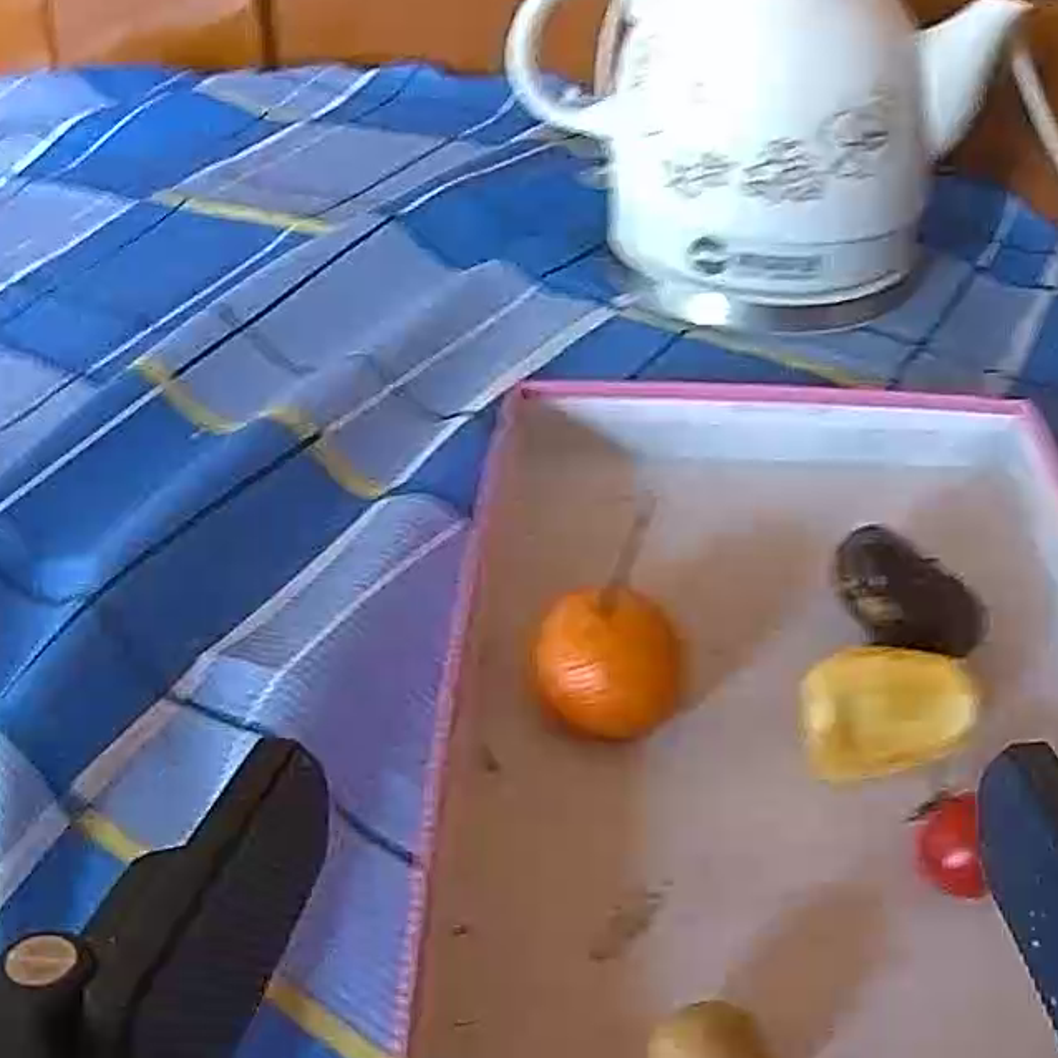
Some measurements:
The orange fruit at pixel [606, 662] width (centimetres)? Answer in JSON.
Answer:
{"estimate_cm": 3.9}
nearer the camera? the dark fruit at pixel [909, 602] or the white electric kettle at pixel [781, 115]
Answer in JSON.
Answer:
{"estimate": "dark fruit"}
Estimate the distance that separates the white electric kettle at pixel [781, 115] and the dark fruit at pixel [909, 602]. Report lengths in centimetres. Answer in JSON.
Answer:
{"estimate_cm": 22.2}
